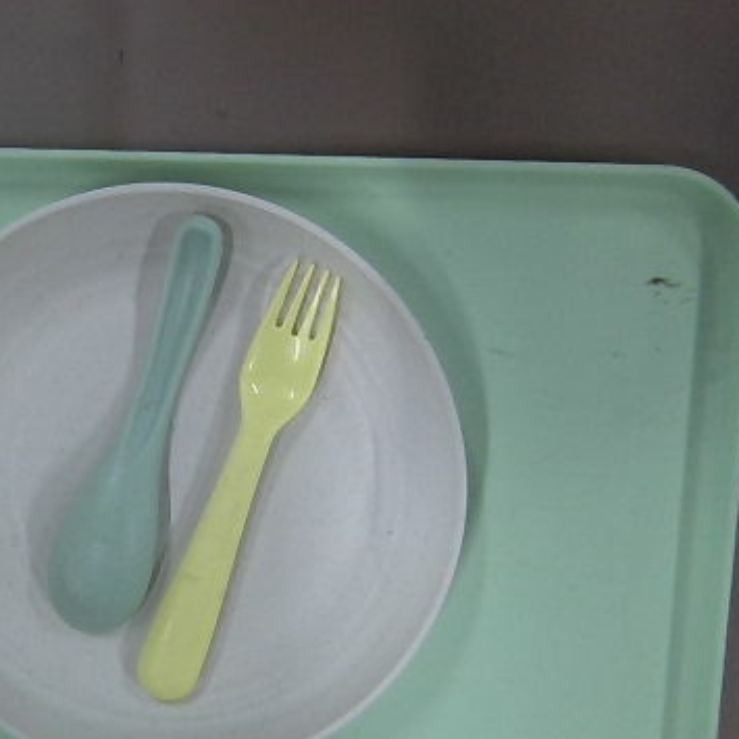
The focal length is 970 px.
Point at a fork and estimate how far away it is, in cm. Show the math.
Position in the image: (284, 361)
Endpoints: (160, 700), (317, 270)
Span in pixels = sqrt((317 - 160)^2 + (700 - 270)^2) = 458 px
Physical span: about 16.0 cm
Distance from the camera = focal length * physical span / span in pixels = 970 * 16.0 / 458 = 33.9 cm
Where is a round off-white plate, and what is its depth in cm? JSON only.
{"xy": [15, 367], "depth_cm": 33.5}
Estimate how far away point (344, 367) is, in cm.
33.6
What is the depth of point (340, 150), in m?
0.332
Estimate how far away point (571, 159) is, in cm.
33.3
